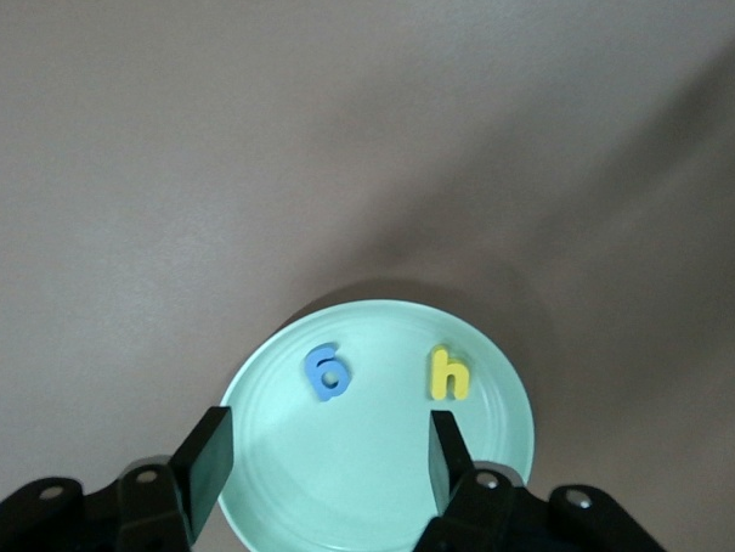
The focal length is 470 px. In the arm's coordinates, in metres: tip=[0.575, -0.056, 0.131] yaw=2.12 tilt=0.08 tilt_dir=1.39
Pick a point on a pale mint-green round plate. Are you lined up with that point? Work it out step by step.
Pale mint-green round plate: at (328, 476)
Where the gripper would land: (331, 335)
Offset right in the picture ≈ -0.004 m
Offset up in the picture ≈ -0.099 m
Picture right, in the arm's axes = (cos(yaw), sin(yaw)) = (cos(2.12), sin(2.12)) = (-0.522, 0.853)
Picture up, in the arm's axes = (-sin(yaw), cos(yaw)) = (-0.853, -0.522)
Move = offset right · picture right + offset up · picture up = -0.004 · (-0.522, 0.853) + (-0.099) · (-0.853, -0.522) = (0.087, 0.048) m
Target = tip + move = (0.575, -0.056) + (0.087, 0.048) = (0.662, -0.008) m
Distance to move = √(0.087² + 0.048²) = 0.099 m
Lined up (within 0.02 m)? 0.099 ≥ 0.02, so no
